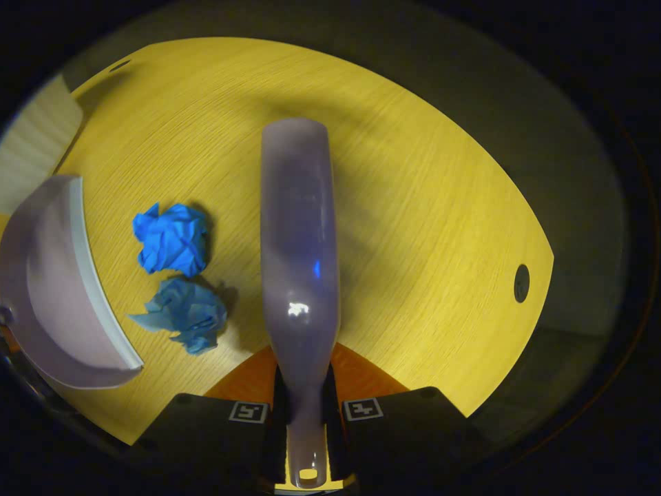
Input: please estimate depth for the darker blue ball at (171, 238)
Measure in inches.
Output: 4.2 inches
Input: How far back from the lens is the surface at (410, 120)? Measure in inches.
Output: 7.0 inches
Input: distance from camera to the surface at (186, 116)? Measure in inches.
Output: 5.1 inches
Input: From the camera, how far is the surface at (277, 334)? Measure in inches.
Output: 3.7 inches
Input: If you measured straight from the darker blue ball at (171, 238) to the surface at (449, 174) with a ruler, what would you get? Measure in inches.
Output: 9.3 inches
